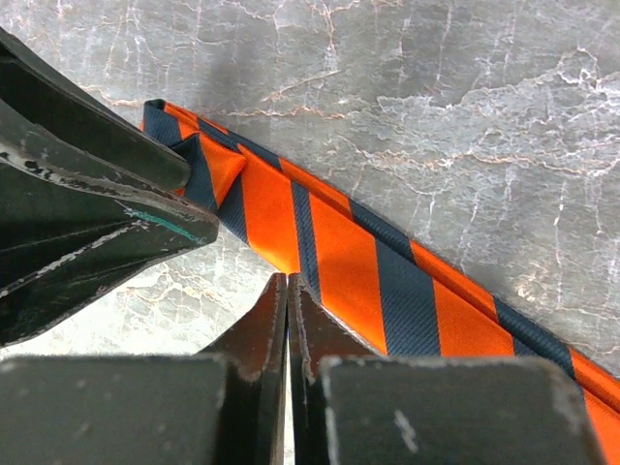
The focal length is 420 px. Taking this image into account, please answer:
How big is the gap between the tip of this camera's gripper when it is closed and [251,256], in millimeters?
44

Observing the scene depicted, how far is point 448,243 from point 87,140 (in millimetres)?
134

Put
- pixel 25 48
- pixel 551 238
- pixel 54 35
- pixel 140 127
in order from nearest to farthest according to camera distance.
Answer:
1. pixel 25 48
2. pixel 551 238
3. pixel 140 127
4. pixel 54 35

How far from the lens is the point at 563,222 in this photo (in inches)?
5.59

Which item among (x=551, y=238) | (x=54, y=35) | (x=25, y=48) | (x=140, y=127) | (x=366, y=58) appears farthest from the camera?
(x=54, y=35)

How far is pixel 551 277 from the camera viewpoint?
14.4 centimetres

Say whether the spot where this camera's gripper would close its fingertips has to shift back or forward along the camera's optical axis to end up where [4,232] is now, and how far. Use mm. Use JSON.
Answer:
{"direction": "back", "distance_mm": 42}

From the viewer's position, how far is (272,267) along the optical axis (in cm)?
18.5

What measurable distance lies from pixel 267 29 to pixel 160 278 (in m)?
0.128

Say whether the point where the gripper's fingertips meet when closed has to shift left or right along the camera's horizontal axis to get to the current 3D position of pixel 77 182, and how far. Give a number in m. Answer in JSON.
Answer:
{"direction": "left", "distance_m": 0.049}

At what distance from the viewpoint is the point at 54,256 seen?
0.120 meters

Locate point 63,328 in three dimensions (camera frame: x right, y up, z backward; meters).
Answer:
(-0.146, -0.057, -0.240)

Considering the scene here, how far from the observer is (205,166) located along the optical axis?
0.176 m

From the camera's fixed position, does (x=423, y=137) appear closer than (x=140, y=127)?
Yes

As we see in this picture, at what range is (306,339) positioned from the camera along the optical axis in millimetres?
86

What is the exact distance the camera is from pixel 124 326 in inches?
8.69

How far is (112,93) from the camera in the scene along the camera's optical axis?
21.5 centimetres

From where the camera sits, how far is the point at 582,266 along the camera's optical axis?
0.141m

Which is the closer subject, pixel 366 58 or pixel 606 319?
pixel 606 319

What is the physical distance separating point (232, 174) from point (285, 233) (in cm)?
3.4

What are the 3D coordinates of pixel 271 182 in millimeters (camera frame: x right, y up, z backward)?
(-16, 21, -174)

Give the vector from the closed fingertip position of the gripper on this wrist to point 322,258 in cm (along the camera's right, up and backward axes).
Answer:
(1.3, 0.7, -1.6)

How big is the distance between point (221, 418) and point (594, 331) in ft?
0.486

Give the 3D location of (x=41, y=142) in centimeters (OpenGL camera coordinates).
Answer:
(-6.2, 2.1, -9.3)

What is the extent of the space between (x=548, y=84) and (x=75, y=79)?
22.7 cm

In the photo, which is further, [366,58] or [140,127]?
[140,127]
